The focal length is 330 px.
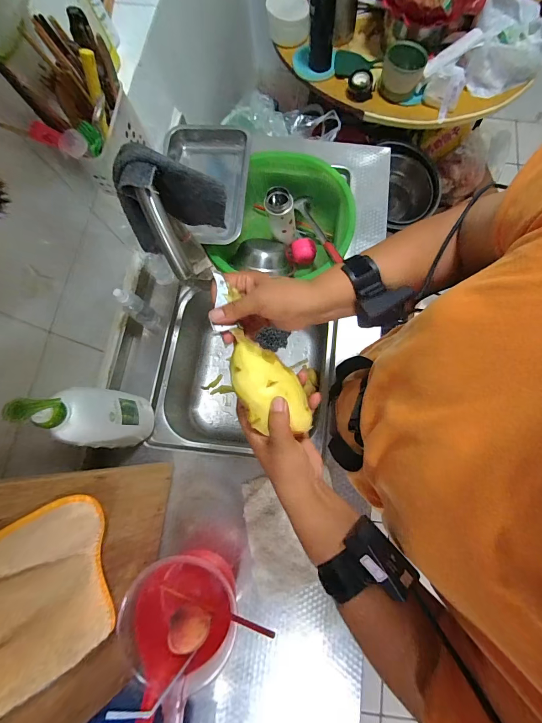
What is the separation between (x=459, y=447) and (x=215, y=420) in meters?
0.686

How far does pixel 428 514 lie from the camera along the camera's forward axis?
248mm

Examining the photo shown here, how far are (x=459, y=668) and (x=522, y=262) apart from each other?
313 millimetres

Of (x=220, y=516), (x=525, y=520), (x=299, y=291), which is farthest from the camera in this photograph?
(x=220, y=516)

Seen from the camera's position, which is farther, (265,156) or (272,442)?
(265,156)

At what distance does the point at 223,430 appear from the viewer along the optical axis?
0.845 m

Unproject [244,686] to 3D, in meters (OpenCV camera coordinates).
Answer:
(-0.035, 0.539, 0.592)

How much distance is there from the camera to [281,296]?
1.201ft

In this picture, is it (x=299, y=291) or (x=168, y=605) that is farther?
(x=168, y=605)

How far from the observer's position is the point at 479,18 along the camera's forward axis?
2.130 ft

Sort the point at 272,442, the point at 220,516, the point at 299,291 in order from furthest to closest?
the point at 220,516, the point at 299,291, the point at 272,442

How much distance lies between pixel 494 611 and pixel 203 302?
2.636 feet

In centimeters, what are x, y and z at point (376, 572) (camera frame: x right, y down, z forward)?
(9.7, 18.5, 29.1)

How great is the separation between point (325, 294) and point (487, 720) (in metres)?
0.365

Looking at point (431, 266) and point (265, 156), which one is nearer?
point (431, 266)

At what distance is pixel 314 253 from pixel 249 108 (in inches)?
18.00

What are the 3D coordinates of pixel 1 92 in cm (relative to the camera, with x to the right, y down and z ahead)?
(-31.3, -32.0, 40.6)

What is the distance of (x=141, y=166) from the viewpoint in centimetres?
37.7

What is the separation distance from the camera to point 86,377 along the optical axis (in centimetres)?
64.4

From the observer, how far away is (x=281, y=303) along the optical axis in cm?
36.4

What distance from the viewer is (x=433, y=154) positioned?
1.194 metres

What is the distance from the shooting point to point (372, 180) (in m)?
0.752

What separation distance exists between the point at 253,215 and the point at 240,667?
0.954 meters
